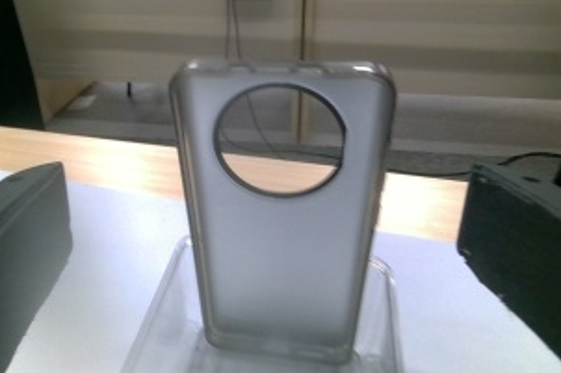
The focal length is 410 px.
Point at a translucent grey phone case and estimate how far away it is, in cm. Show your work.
Location: (283, 245)
Edge pixels: (188, 212), (376, 212)
Size in the image = 376 − 188 = 188 px
Real size ≈ 8.0 cm
Depth = focal length × real size ÷ size in the image = 410 × 8.0 ÷ 188 = 17.4 cm
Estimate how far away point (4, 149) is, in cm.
46.7
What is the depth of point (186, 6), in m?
1.373
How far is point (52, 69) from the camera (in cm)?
165.2
